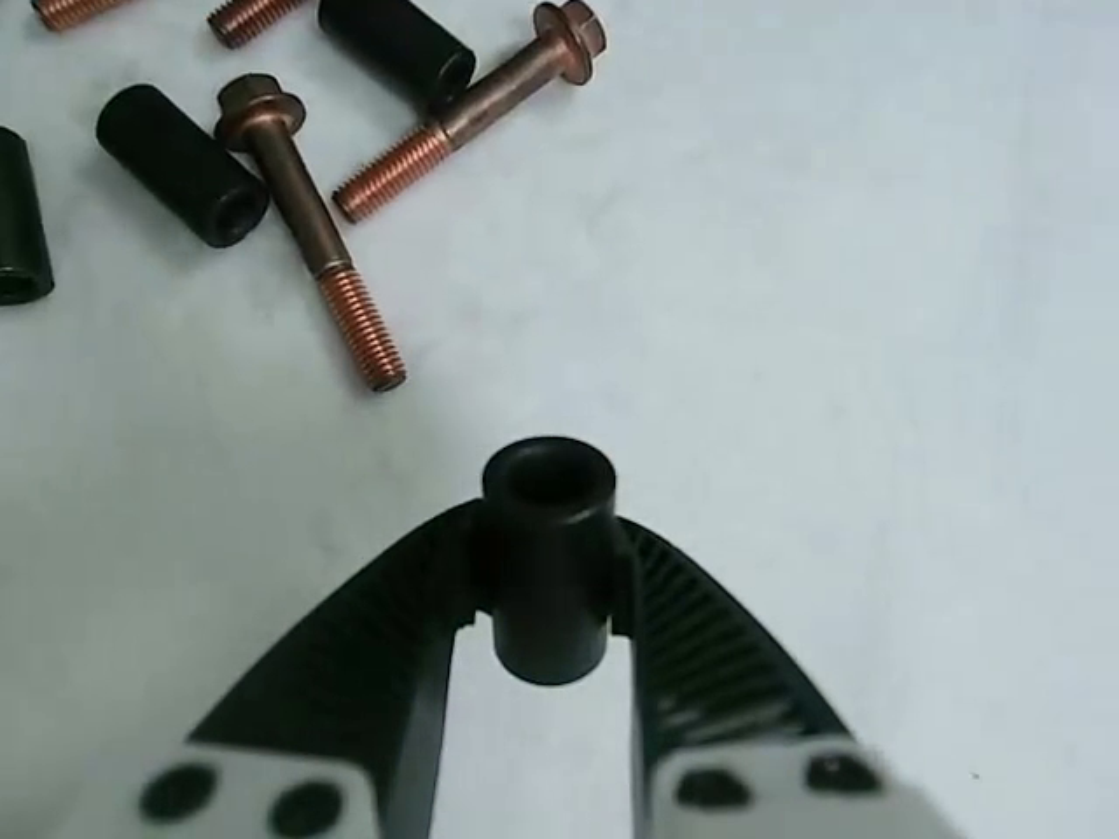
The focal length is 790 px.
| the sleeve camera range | 16 cm |
